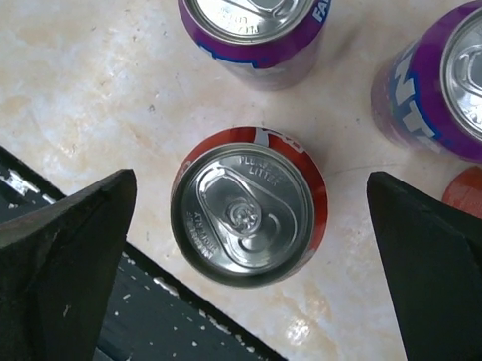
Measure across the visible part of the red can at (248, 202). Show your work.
Actual span: about 6.2 cm
Edges: (248, 127), (248, 286)
Span in the image = 286 - 127 = 159 px
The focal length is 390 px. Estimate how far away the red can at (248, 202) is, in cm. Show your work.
Depth = focal length * actual span / span in the image = 390 * 6.2 / 159 = 15.2 cm
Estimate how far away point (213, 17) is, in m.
0.149
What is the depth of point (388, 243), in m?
0.129
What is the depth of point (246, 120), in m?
0.259
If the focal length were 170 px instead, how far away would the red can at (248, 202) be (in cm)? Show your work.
Depth = focal length * actual span / span in the image = 170 * 6.2 / 159 = 6.6 cm
